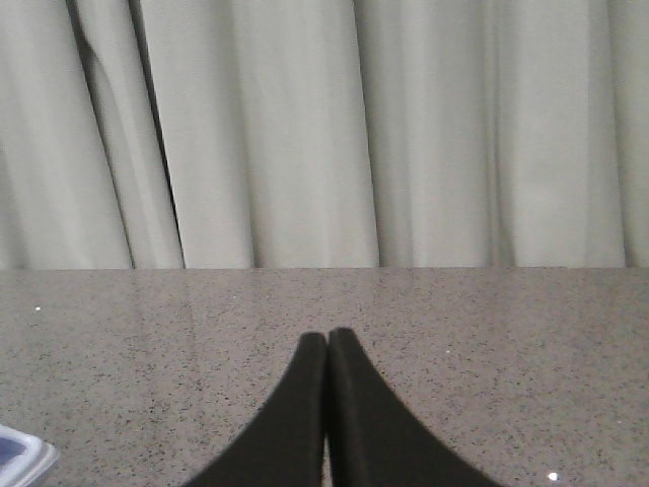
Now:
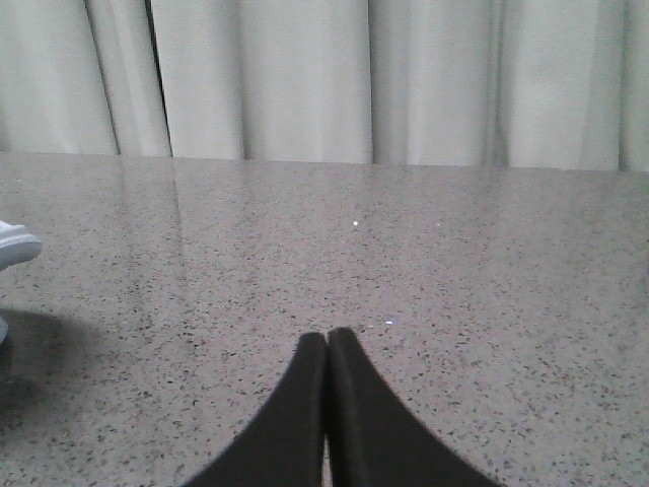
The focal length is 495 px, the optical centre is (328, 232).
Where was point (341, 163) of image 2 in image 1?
[348, 269]
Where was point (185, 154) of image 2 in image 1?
[197, 266]
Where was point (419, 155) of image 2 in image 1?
[424, 259]
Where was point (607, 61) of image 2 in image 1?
[603, 166]
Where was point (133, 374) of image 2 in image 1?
out of view
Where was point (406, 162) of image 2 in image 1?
[412, 265]
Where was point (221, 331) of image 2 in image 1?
out of view
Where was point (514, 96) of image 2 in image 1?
[514, 200]
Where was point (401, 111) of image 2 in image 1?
[404, 216]
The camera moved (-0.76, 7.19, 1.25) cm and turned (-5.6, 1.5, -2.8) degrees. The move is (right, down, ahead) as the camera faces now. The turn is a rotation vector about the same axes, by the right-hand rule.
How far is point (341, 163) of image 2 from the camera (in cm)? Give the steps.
Match in image 1: (348, 269)
Lens distortion: small
Corrected for the turn = (348, 269) rotated by (5.6, -1.5, 2.8) degrees = (334, 221)
Shift in y = 221 - 163 = 58 px
Pixels from centre = 221 - 232 = -11 px
Depth = (focal length * move down - pixels from centre * move ahead) / shift = (495 * 7.19 - (-11) * 1.25) / 58 = (3559.05 - (-13.75)) / 58 = 3572.8 / 58 = 61.6 cm
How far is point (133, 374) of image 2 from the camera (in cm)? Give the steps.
Match in image 1: out of view, so can't triangulate
Estimated depth ~ 25.1 cm
